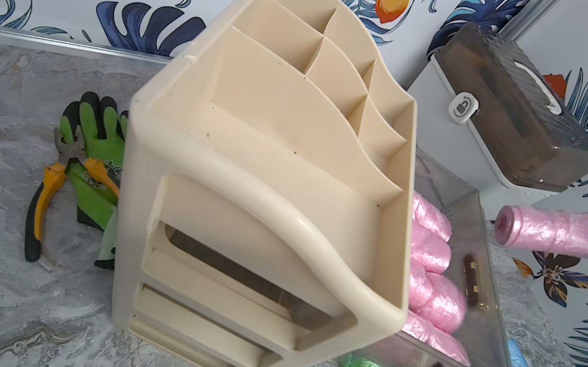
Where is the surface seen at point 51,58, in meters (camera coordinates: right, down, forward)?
(-0.338, -0.161, 0.457)

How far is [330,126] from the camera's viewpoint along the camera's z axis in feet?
0.678

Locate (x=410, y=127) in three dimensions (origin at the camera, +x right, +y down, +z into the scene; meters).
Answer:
(0.093, -0.041, 0.272)

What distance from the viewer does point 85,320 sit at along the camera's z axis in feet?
1.020

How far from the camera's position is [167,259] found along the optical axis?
211 millimetres

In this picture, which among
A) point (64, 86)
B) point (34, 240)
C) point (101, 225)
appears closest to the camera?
point (34, 240)

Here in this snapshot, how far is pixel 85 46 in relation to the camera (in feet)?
1.647

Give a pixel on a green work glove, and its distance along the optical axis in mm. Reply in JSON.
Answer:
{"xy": [95, 203], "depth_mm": 362}

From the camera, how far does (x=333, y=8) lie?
0.868 feet

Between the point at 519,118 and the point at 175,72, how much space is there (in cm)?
62.9

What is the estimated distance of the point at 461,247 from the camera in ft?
1.042

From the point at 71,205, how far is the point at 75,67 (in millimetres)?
213

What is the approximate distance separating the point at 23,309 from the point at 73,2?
413 mm

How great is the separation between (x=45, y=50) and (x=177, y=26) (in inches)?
7.79

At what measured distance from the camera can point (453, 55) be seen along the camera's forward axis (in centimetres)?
71.5

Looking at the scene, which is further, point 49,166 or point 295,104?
point 49,166

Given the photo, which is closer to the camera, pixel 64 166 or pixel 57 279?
pixel 57 279

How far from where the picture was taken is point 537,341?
600mm
